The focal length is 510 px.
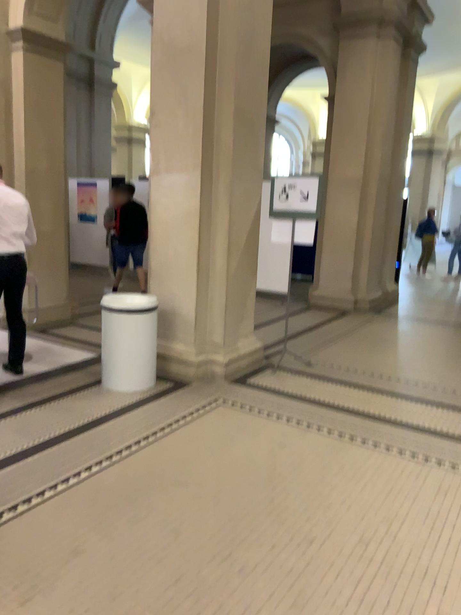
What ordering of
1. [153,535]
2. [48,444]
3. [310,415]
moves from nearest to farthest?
[153,535] → [48,444] → [310,415]

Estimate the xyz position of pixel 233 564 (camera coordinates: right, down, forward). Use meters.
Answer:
(0.01, 1.10, 2.19)

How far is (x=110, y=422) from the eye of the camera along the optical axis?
3.56 m

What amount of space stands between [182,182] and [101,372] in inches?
71.3

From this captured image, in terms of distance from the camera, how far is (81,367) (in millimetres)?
4668

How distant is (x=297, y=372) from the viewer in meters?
4.82

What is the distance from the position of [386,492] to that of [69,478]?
1.73m

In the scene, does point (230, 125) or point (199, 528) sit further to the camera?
point (230, 125)

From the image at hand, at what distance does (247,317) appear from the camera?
4.84 m

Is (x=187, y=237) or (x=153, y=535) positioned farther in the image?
(x=187, y=237)

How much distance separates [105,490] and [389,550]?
1429 mm

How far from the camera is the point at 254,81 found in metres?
4.23

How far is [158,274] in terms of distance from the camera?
458cm

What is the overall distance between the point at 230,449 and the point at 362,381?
6.09ft

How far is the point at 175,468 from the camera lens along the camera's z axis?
9.69ft

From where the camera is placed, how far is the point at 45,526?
238 cm

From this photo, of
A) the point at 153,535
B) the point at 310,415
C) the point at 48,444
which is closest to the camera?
the point at 153,535

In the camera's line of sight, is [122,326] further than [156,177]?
No

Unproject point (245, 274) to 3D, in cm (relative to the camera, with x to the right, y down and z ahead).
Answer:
(12, -29, 466)

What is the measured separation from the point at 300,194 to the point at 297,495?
2.91 m

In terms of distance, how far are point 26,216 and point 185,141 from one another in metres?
1.41

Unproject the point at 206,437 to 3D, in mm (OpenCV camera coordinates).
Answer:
(-165, 867, 3385)

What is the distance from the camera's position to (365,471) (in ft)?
9.96
